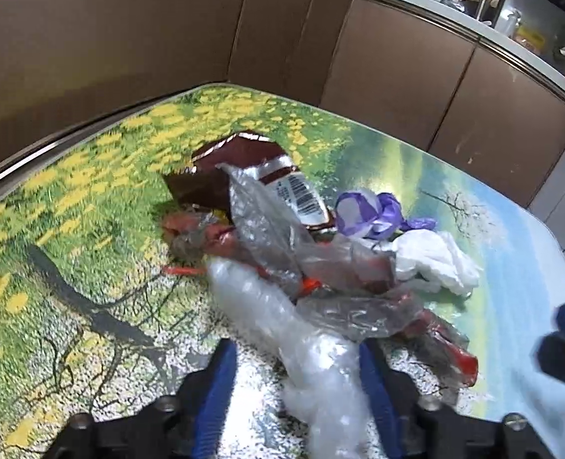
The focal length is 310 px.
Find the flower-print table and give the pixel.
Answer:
(29, 278)

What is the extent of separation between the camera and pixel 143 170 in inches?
9.09

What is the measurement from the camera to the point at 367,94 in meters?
1.010

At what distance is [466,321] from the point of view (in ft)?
0.576

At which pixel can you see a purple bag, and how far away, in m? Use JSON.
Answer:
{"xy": [367, 213], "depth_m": 0.168}

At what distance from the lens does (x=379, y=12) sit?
0.824 m

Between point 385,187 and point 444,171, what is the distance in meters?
0.146

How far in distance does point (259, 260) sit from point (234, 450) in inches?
3.32

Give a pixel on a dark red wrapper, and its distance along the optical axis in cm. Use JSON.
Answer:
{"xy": [253, 163], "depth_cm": 20.1}

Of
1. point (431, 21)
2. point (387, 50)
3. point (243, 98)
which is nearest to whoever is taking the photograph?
point (243, 98)

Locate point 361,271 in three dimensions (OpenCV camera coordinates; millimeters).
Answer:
(37, 19, 139)

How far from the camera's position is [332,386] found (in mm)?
100

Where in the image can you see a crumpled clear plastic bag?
(303,342)

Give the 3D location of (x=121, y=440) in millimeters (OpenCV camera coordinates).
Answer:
(-45, 55, 60)

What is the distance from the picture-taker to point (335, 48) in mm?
966

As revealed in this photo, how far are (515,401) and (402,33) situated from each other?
1082mm

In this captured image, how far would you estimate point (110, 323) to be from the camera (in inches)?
5.09

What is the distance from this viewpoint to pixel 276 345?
0.122m

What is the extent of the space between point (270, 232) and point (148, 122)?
243mm

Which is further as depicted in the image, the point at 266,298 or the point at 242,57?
the point at 242,57

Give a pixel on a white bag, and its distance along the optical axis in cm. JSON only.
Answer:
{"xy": [432, 263], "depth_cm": 17.9}

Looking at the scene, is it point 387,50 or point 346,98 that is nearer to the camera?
point 387,50
